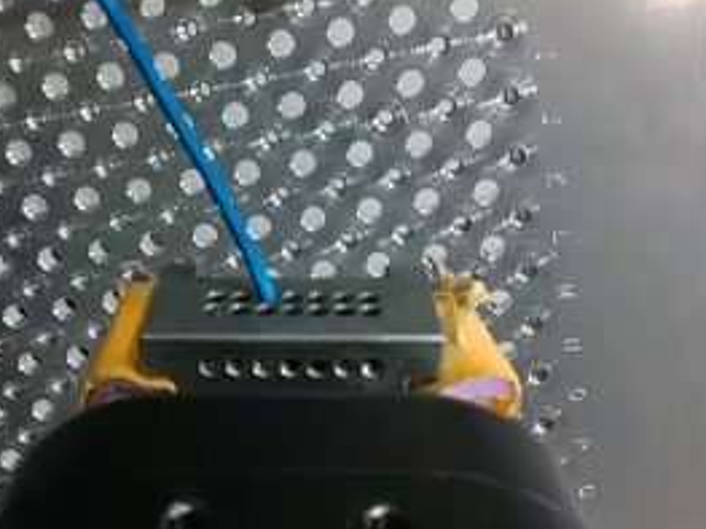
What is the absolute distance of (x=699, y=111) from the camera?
292 millimetres

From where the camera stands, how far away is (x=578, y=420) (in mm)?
328

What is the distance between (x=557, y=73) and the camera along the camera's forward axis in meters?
0.29

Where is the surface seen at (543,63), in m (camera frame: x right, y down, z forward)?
(0.065, -0.069, 0.286)

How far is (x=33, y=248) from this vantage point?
297 millimetres

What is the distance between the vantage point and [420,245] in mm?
291

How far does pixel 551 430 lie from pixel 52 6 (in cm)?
24.5

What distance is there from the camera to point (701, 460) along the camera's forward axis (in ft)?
1.09

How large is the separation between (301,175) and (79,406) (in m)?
0.13

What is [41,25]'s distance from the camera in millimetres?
271

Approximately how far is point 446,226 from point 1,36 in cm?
16.8

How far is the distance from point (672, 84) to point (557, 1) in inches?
1.96

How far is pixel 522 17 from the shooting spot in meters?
0.28

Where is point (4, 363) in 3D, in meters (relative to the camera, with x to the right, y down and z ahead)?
(-0.139, 0.039, 0.313)
